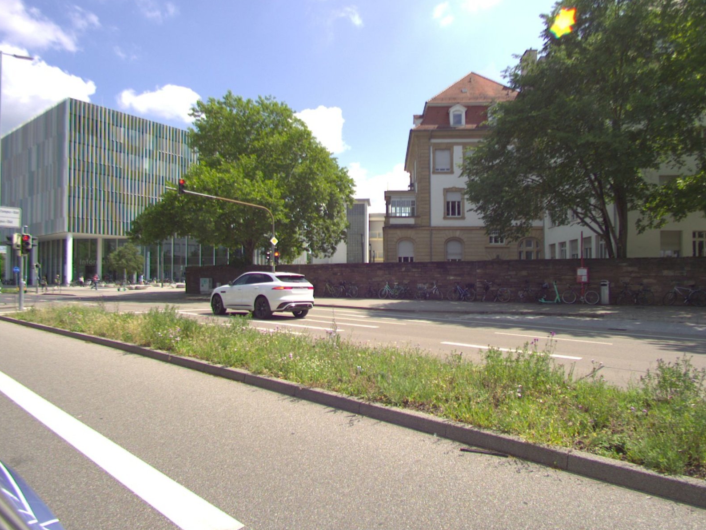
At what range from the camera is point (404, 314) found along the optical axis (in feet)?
67.3

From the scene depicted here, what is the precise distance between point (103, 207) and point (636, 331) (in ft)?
252

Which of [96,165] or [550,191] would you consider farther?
[96,165]

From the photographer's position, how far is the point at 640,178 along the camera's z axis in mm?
20505

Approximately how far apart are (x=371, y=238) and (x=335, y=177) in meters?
38.9

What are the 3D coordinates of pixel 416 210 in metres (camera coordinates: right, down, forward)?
(6.73, -5.59, 46.46)

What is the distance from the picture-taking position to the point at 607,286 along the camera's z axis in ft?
69.3

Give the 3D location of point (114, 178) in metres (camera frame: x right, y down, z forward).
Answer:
(-38.73, -13.73, 73.15)

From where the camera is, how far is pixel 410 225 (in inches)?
1685

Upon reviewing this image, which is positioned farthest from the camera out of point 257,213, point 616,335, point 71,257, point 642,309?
point 71,257

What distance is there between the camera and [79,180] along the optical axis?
69.5 metres

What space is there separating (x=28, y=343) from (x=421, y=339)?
881 cm

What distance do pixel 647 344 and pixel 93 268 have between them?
87.4 metres

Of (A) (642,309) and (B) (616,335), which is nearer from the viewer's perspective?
(B) (616,335)

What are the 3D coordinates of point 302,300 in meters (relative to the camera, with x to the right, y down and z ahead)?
(-1.74, 1.21, 15.46)

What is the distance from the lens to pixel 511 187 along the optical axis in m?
21.4

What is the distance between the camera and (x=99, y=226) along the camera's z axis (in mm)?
71662

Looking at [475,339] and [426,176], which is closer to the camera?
[475,339]

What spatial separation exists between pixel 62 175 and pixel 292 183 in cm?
5117

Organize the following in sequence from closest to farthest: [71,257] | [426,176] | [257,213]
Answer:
[257,213]
[426,176]
[71,257]

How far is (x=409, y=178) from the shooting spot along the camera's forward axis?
185 feet

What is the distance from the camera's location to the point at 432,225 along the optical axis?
42.6 metres

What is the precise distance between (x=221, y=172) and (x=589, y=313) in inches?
1045
